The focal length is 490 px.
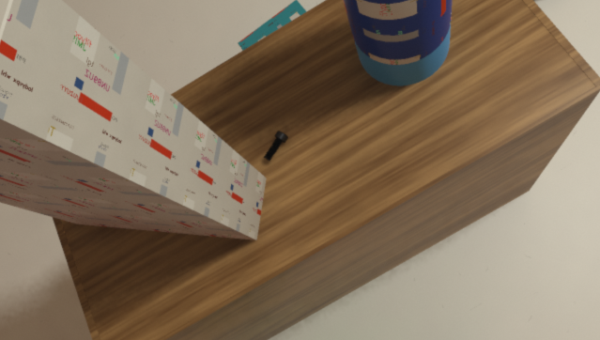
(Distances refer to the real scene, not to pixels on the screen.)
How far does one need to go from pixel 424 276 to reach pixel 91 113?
603 mm

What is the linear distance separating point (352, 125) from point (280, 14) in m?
0.477

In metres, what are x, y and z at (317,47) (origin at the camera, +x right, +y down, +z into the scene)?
(0.019, -0.124, 0.497)

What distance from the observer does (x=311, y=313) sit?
74.3 centimetres

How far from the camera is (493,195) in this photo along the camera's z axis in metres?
0.617

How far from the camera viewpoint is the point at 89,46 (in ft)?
0.774

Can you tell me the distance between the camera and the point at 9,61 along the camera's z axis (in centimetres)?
19.5

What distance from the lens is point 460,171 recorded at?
1.404 ft

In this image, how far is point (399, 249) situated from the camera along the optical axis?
627 mm

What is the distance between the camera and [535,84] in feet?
1.403

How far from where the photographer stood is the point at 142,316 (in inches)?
18.08

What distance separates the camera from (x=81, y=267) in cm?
49.2

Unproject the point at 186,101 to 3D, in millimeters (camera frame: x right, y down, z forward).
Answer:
(-118, -71, 519)

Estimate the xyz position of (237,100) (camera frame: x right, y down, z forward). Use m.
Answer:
(-0.063, -0.070, 0.503)

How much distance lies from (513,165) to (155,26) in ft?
2.549
